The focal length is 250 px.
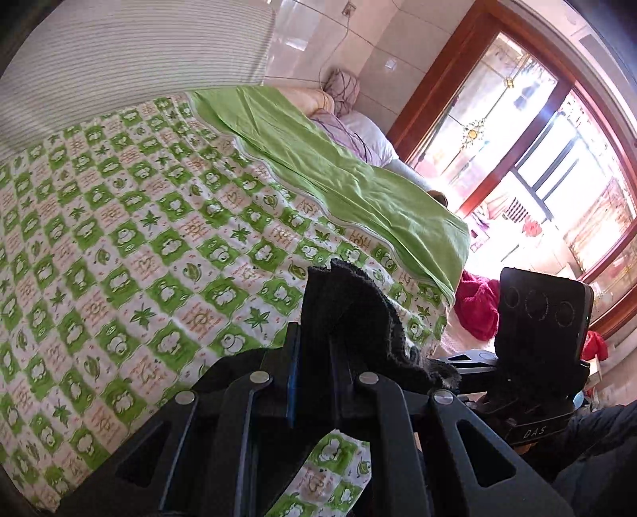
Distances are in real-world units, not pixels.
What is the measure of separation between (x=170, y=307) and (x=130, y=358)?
0.071 meters

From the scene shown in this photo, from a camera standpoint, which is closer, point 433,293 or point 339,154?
point 433,293

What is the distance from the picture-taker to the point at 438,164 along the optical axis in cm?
159.4

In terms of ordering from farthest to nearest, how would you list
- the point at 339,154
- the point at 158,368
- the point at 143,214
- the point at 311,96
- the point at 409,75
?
the point at 409,75, the point at 311,96, the point at 339,154, the point at 143,214, the point at 158,368

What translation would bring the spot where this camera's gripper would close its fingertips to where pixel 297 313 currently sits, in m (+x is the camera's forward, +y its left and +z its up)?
(0.137, 0.016, -0.016)

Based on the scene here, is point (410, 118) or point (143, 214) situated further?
point (410, 118)

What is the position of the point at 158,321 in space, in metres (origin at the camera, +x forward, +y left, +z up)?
(0.207, 0.155, -0.054)

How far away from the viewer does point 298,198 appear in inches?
15.13

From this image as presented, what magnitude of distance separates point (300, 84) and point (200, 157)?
104.0 centimetres

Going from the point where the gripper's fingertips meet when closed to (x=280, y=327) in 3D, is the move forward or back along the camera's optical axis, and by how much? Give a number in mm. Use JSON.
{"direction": "forward", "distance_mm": 121}

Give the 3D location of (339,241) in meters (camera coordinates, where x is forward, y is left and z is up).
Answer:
(0.358, -0.039, 0.039)

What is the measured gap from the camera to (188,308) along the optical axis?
0.748ft

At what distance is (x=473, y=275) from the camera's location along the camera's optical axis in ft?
3.641

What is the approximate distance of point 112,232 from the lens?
8.93 inches

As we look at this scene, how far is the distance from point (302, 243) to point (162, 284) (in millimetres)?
187

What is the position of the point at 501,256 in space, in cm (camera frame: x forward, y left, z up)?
(254.7, -249.0, 14.5)

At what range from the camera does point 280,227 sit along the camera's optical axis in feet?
1.100

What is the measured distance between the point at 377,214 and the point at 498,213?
117.76 inches

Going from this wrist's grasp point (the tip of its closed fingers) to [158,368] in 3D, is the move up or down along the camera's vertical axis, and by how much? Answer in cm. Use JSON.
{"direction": "down", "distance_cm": 6.0}

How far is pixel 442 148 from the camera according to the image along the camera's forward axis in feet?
4.900

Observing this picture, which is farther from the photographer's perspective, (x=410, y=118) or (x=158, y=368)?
(x=410, y=118)

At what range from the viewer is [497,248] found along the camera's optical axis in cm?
251.5

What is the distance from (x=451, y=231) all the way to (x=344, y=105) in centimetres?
129.4

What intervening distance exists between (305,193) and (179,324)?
0.913ft

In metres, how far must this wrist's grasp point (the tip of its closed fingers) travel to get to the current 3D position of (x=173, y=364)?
0.153

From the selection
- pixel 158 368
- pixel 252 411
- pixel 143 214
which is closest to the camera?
pixel 252 411

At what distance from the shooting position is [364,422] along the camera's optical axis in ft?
0.203
